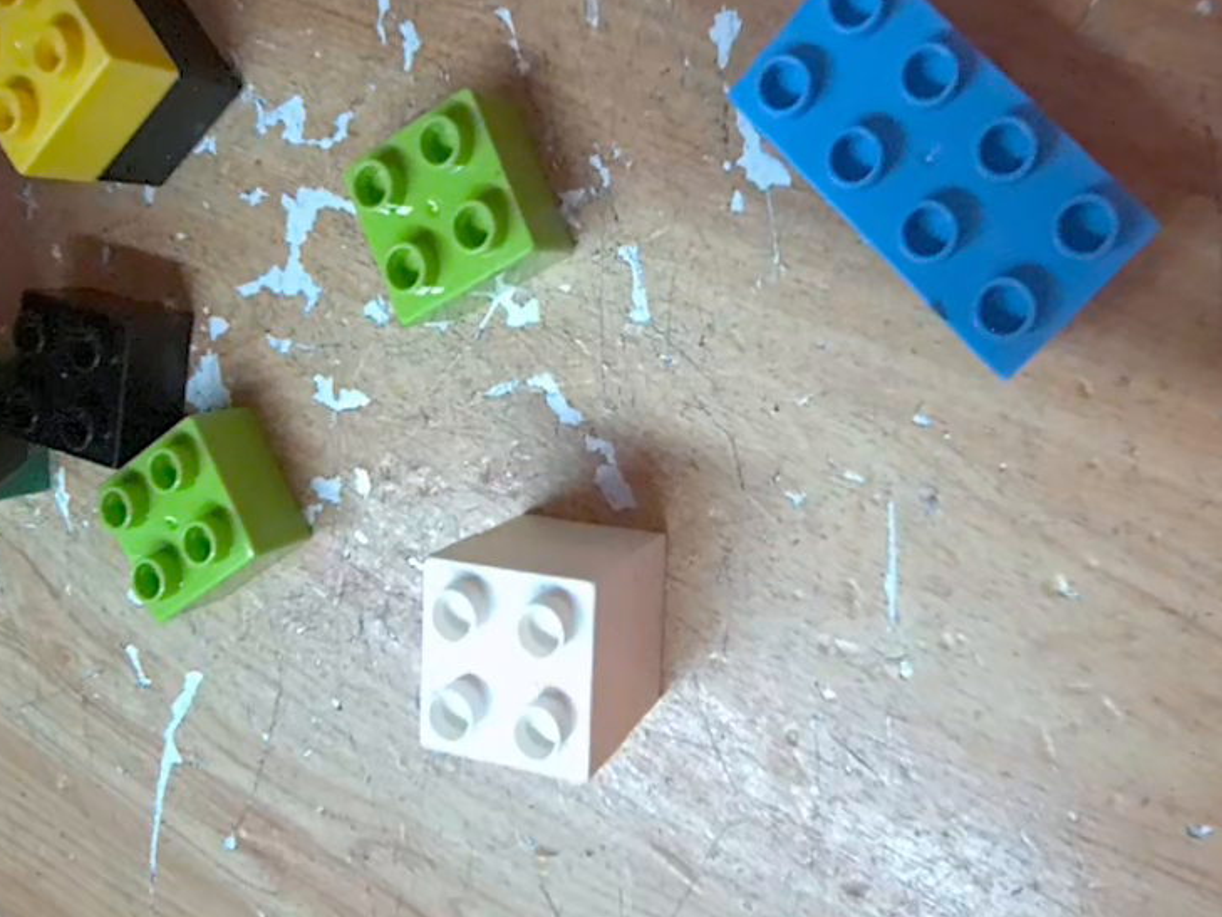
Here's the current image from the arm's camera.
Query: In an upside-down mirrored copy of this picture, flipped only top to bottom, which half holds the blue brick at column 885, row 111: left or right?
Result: Right
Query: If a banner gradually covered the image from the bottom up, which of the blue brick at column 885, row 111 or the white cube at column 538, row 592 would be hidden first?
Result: The white cube
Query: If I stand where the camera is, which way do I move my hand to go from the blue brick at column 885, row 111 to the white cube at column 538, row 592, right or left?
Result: Left
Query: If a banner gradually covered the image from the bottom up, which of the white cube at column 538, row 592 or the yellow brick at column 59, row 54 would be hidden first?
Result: The white cube
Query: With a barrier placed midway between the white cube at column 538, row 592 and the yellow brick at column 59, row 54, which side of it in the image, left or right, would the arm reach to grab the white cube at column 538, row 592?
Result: Right
